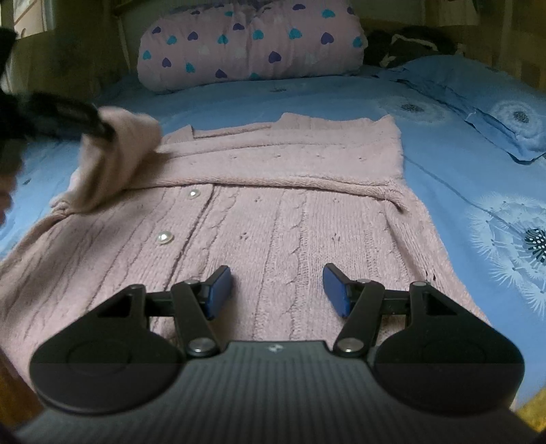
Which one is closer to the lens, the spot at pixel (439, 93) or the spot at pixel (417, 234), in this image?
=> spot at pixel (417, 234)
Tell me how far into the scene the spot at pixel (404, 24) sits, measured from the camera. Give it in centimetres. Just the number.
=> 105.4
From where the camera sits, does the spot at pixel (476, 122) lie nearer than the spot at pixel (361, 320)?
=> no
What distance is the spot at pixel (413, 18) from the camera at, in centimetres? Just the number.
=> 102.2
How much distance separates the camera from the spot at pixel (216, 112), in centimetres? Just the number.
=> 52.8
